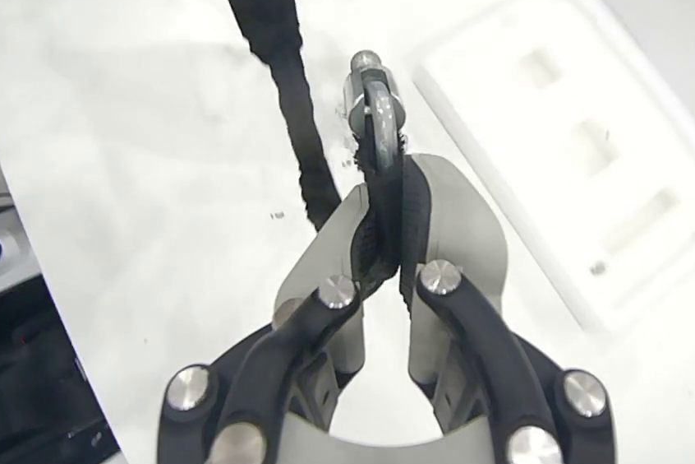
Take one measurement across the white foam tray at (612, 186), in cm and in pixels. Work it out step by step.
Actual span ≈ 31.7 cm
Opposite edges: (489, 14), (679, 281)
Apparent span = sqrt((679 - 489)^2 + (281 - 14)^2) = 328 px
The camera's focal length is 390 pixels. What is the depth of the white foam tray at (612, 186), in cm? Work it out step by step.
Distance = focal length * actual span / apparent span = 390 * 31.7 / 328 = 37.7 cm
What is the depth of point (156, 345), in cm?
34.2
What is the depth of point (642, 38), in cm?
116.2
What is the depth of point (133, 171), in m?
0.370
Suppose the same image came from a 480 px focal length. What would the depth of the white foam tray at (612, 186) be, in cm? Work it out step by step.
Distance = focal length * actual span / apparent span = 480 * 31.7 / 328 = 46.4 cm
